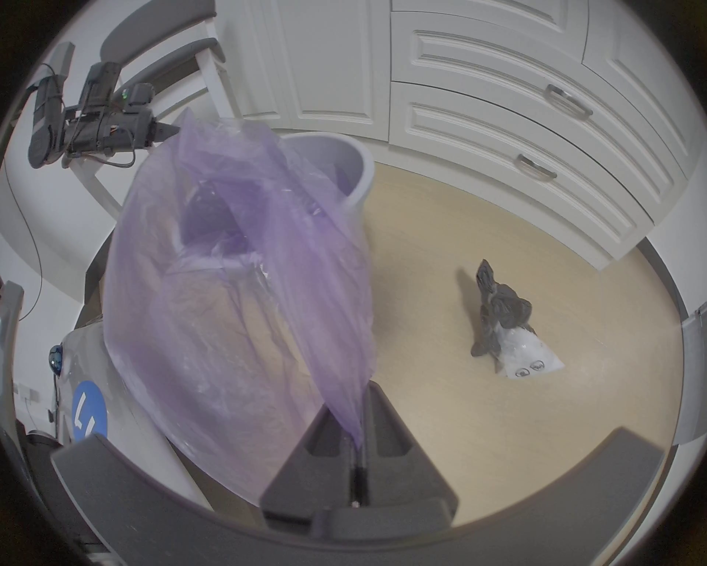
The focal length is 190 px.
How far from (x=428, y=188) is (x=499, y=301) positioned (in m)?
0.405

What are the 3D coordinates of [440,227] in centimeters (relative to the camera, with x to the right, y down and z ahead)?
(21.3, -13.6, 43.0)

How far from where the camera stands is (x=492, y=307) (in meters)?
0.244

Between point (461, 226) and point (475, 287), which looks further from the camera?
point (461, 226)

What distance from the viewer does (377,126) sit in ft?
1.501

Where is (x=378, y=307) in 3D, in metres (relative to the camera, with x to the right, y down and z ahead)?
(0.047, 0.045, 0.350)

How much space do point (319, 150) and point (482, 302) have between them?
33.9cm

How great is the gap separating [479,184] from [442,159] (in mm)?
126

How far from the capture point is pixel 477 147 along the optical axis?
362 mm

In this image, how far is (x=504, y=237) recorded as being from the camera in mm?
407

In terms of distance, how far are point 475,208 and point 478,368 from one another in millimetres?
416

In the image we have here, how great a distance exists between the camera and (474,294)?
0.346 m

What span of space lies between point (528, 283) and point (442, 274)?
225mm

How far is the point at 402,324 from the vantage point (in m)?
0.332

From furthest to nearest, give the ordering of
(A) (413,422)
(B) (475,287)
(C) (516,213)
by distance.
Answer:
(C) (516,213), (B) (475,287), (A) (413,422)

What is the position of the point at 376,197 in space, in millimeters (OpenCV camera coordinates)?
(62, -232, 490)

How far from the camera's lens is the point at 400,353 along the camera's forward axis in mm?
310

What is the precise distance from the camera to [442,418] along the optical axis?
254mm

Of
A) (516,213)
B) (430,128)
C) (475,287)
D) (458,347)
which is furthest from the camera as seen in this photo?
(516,213)

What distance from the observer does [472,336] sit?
1.018 ft

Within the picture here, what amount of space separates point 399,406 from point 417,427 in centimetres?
4.6

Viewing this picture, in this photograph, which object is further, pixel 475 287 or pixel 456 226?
pixel 456 226
